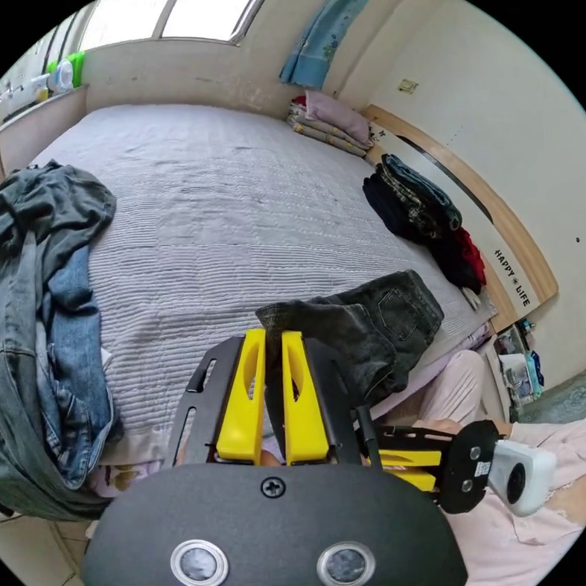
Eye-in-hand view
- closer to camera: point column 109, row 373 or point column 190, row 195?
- Point column 109, row 373.
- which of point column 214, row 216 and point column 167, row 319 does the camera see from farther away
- Point column 214, row 216.
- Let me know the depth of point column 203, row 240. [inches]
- ~19.1 inches.
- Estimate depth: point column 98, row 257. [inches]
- ~13.5 inches.
